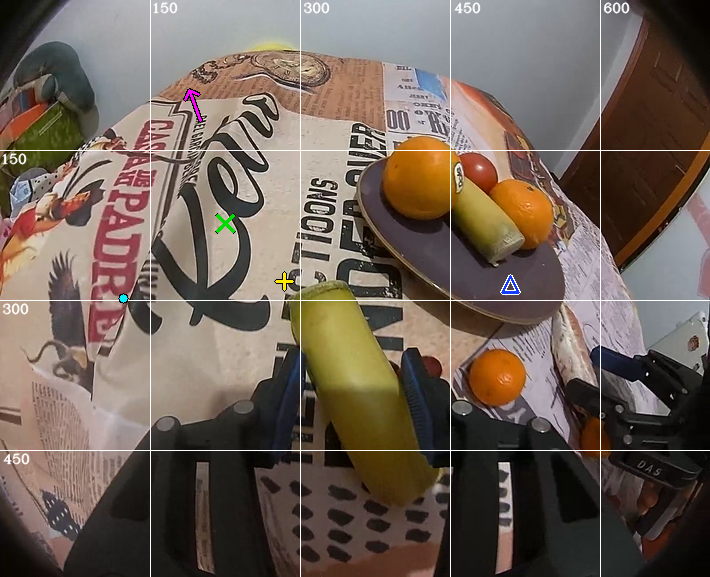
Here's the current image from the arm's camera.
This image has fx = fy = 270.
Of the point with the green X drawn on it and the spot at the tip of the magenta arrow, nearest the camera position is the point with the green X drawn on it.
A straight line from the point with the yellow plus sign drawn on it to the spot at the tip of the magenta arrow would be 0.325 meters long.
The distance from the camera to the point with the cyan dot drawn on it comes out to 0.124 meters.
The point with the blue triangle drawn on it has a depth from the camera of 0.186 meters.
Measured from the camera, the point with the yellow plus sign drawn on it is 0.154 meters away.
